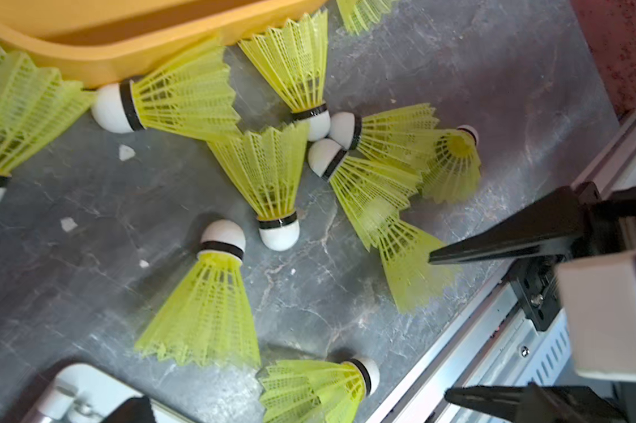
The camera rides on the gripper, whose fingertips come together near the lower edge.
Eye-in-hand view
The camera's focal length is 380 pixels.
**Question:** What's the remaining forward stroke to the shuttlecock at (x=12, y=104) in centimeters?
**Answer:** 10.7cm

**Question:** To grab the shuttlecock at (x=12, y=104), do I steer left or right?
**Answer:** left

